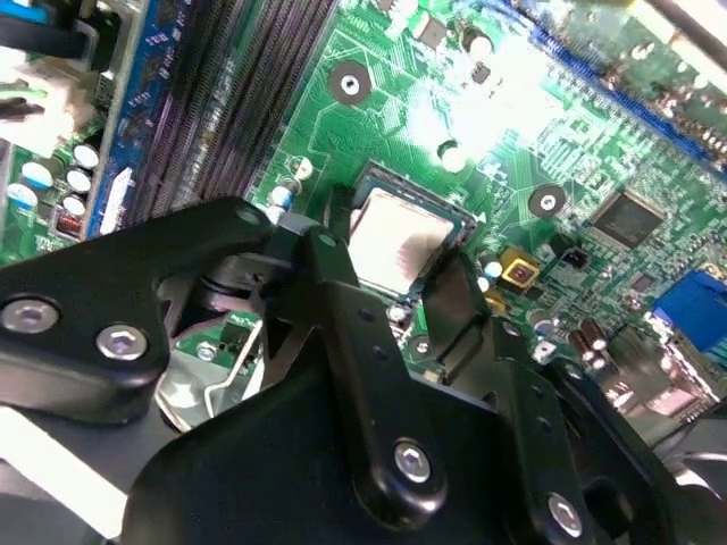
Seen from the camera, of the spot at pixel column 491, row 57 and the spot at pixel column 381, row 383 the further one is the spot at pixel column 491, row 57.
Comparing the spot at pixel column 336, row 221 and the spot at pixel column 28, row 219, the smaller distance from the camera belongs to the spot at pixel column 336, row 221.
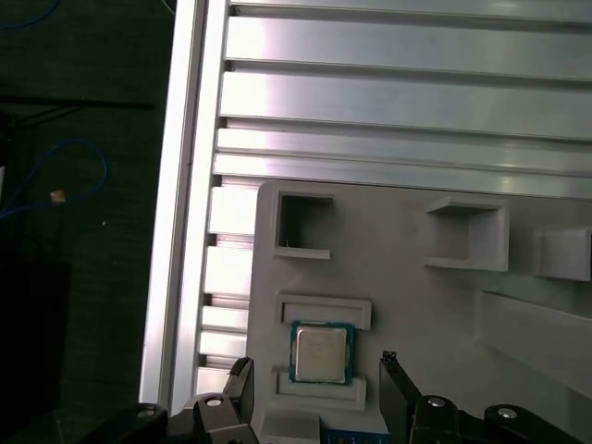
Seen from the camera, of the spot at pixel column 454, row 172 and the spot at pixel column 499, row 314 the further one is the spot at pixel column 454, row 172.
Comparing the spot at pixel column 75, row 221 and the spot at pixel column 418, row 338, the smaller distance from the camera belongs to the spot at pixel column 418, row 338.
